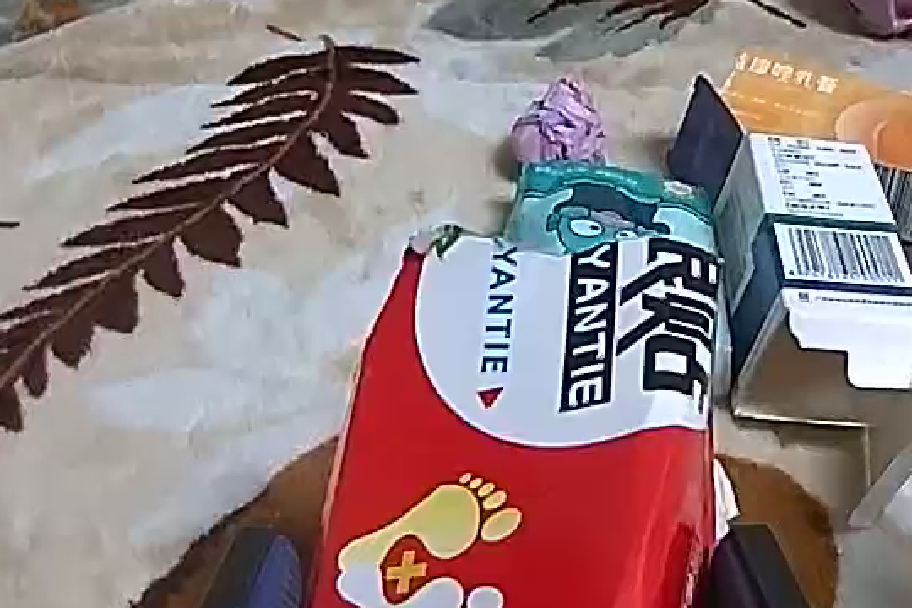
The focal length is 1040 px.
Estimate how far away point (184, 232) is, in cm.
28.1
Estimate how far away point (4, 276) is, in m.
0.261
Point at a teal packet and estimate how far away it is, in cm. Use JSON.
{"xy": [571, 205], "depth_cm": 26.5}
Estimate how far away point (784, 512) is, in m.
0.215
